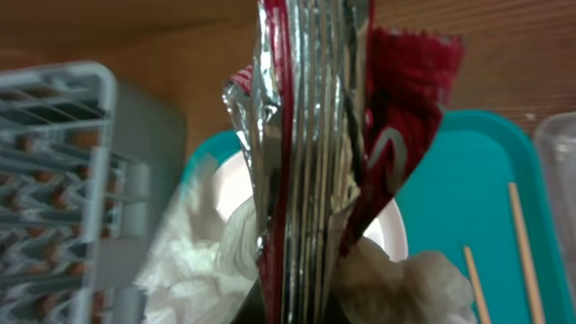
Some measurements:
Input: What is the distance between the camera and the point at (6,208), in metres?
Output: Somewhere near 0.309 m.
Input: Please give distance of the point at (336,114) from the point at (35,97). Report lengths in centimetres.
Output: Estimated: 30.6 cm.
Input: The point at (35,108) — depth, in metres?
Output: The camera is 0.289 m from the point at (35,108).
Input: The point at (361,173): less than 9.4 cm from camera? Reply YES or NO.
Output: YES
